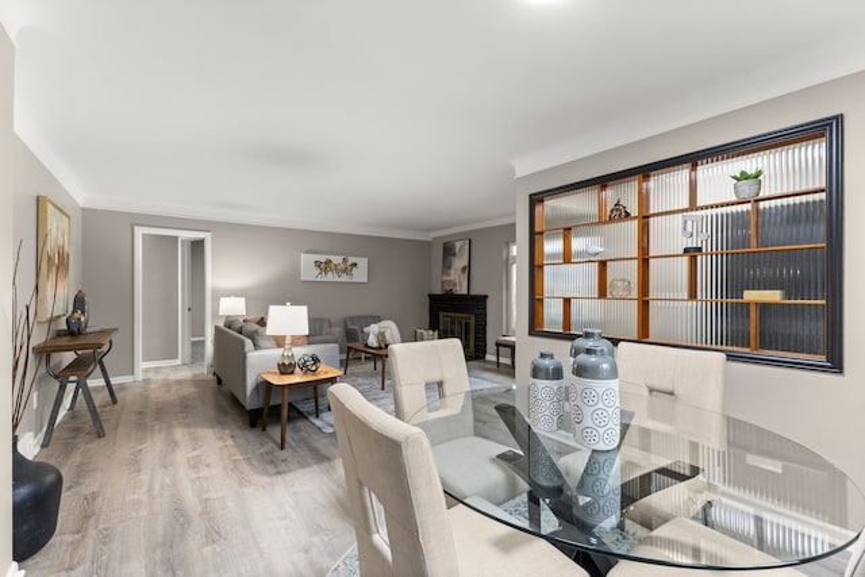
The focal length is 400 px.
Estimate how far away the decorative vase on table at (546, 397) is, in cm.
161.6
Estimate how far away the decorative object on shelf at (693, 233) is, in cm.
256.8
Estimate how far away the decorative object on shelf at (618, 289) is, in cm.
301.3
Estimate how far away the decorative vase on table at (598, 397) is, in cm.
140.6
